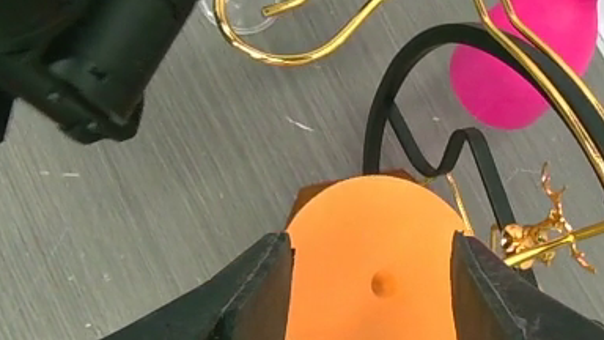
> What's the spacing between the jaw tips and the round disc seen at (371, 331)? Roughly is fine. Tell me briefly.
From the fingertips, the distance to the round disc seen at (371, 331) comes to 7 centimeters.
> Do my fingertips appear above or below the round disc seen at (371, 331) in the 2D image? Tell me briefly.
The fingertips appear above the round disc seen at (371, 331) in the 2D image.
